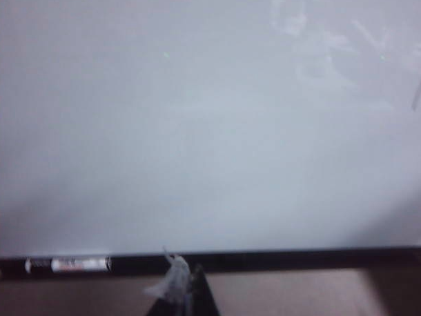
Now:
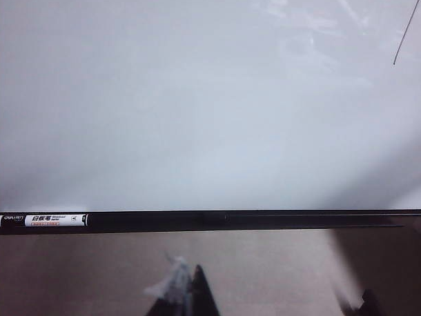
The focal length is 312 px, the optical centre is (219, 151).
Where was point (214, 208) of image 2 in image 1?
[234, 248]
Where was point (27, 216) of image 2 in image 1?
[52, 261]
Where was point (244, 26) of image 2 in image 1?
[259, 78]
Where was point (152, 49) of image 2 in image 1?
[169, 103]
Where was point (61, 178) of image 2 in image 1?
[85, 224]
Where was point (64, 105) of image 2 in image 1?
[87, 158]
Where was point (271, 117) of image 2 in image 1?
[289, 161]
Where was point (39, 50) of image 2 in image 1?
[64, 109]
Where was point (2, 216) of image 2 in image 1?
[30, 261]
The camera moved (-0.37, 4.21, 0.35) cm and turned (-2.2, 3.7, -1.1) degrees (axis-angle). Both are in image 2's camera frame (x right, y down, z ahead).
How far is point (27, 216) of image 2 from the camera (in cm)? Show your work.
Same point in image 1: (52, 261)
Lens distortion: small
Corrected for the turn = (52, 261) rotated by (2.2, -3.7, 1.1) degrees = (25, 248)
Shift in y = 248 - 216 = 32 px
Pixels from centre = 248 - 151 = 97 px
Depth = (focal length * move down - pixels from centre * move ahead) / shift = (312 * 4.21 - 97 * 0.35) / 32 = (1313.52 - 33.95) / 32 = 1279.57 / 32 = 40.0 cm
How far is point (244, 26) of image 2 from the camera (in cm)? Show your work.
Same point in image 1: (259, 78)
Lens distortion: small
Corrected for the turn = (259, 78) rotated by (2.2, -3.7, 1.1) degrees = (240, 66)
Shift in y = 66 - 26 = 40 px
Pixels from centre = 66 - 151 = -85 px
Depth = (focal length * move down - pixels from centre * move ahead) / shift = (312 * 4.21 - (-85) * 0.35) / 40 = (1313.52 - (-29.75)) / 40 = 1343.27 / 40 = 33.6 cm
